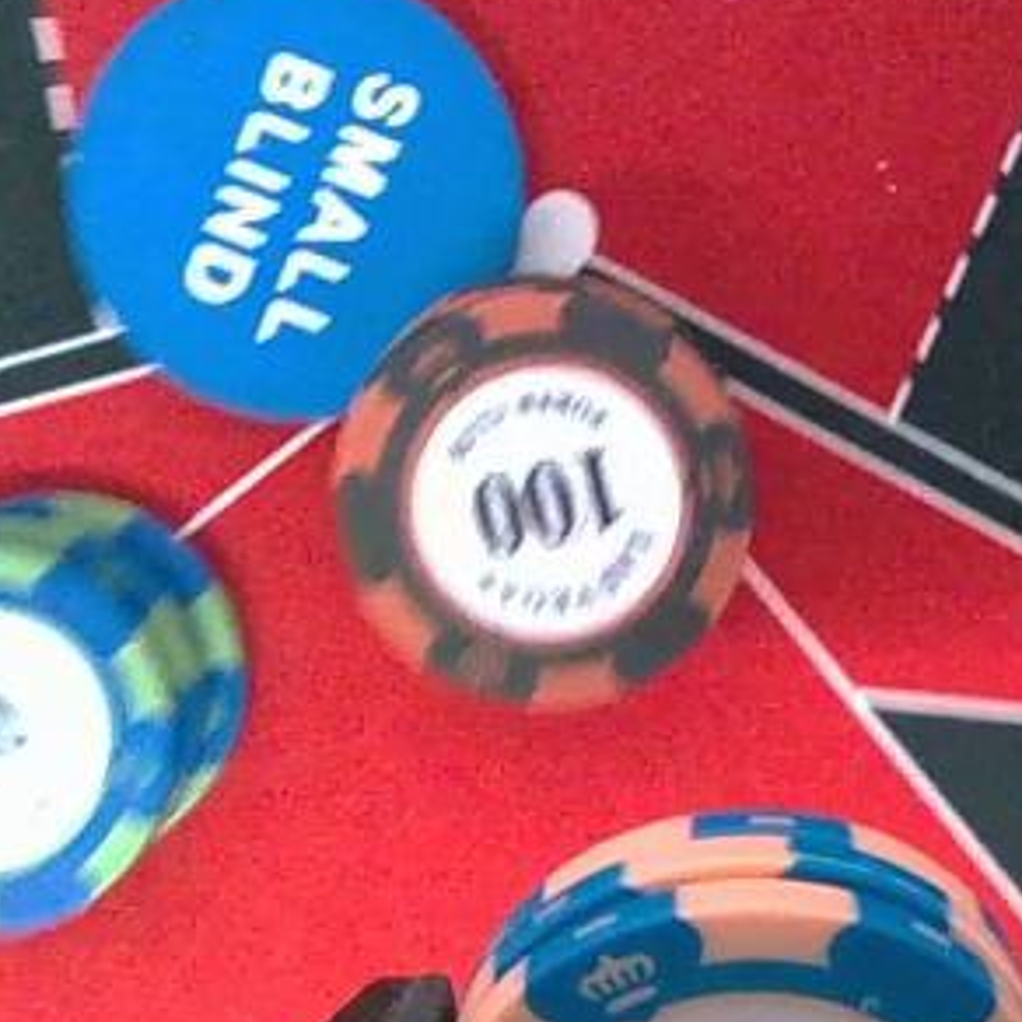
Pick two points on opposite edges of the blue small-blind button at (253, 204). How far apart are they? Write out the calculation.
Real size ≈ 4.7 cm
Edges: (117, 319), (456, 36)
Size in the image = √((456 − 117)² + (319 − 36)²) = 442 px
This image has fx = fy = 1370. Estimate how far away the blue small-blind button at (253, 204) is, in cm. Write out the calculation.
Depth = focal length × real size ÷ size in the image = 1370 × 4.7 ÷ 442 = 14.6 cm
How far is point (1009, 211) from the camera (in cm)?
15.1
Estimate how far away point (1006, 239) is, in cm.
15.1
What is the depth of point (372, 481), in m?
0.130
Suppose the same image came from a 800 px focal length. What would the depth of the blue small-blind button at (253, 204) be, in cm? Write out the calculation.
Depth = focal length × real size ÷ size in the image = 800 × 4.7 ÷ 442 = 8.5 cm
